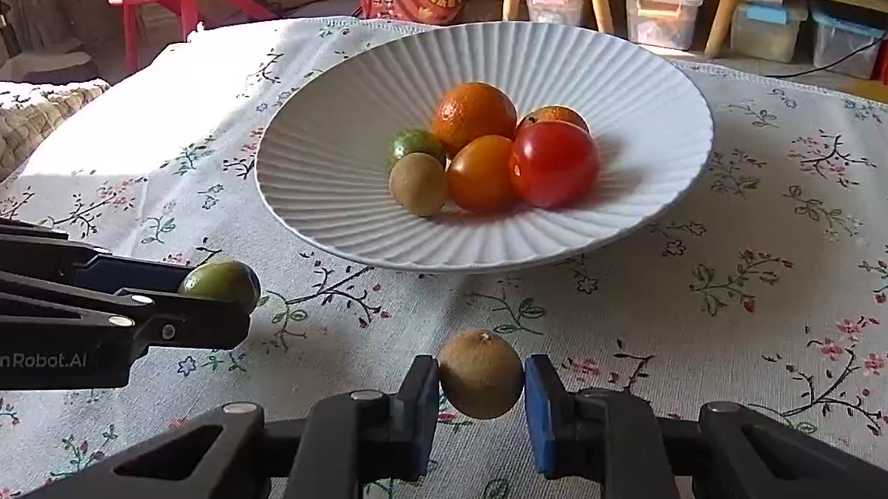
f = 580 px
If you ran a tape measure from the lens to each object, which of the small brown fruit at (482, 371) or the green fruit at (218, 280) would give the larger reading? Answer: the green fruit
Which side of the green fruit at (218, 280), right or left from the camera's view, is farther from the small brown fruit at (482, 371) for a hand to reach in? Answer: left
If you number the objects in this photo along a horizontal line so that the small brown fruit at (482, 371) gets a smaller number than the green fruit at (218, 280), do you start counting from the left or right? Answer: right
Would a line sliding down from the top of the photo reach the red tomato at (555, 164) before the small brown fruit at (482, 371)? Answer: yes
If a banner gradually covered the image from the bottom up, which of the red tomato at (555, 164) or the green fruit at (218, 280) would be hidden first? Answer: the green fruit
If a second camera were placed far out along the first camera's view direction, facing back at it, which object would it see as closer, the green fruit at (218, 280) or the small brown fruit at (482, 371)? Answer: the green fruit
